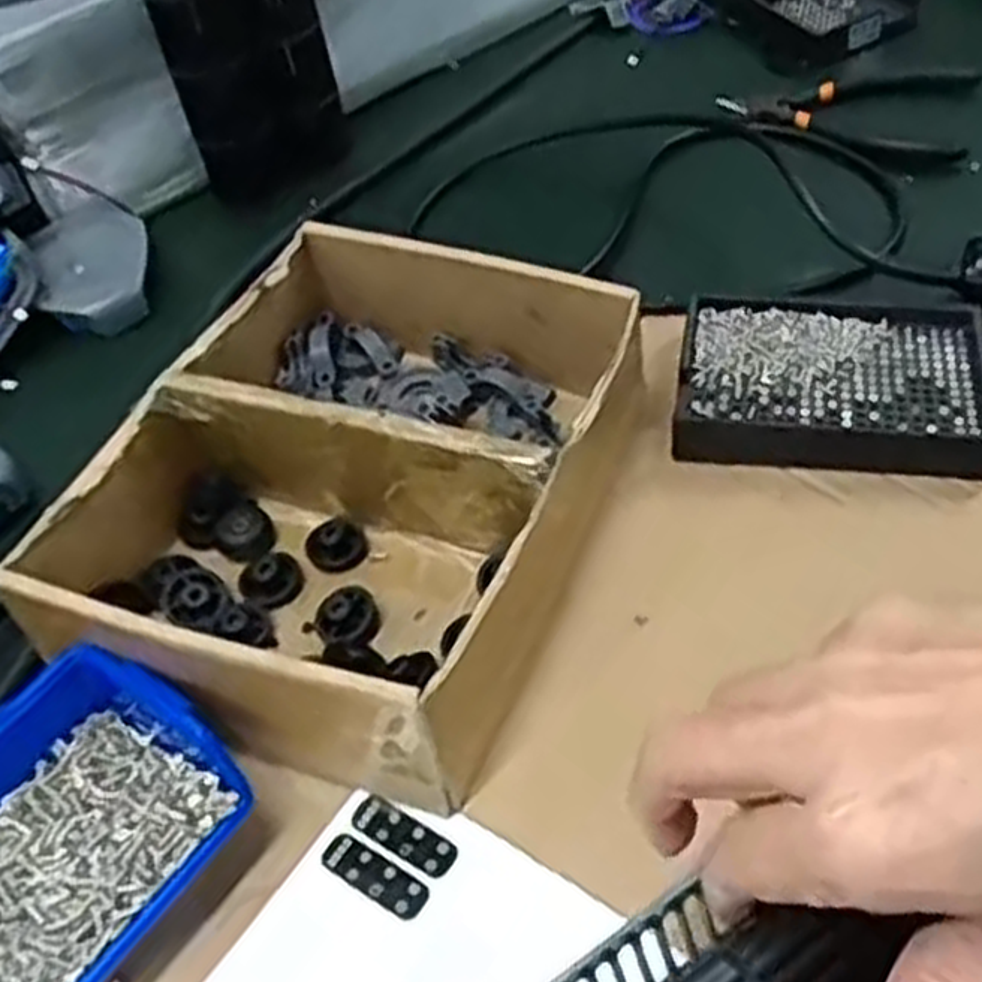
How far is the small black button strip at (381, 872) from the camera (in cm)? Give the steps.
Endpoints: (327, 844), (423, 908)
Actual span ~ 3.7 cm
Apparent span = sqrt((423 - 327)**2 + (908 - 844)**2) = 115 px
Focal length ~ 1150 px
Depth = focal length * actual span / apparent span = 1150 * 3.7 / 115 = 37.0 cm
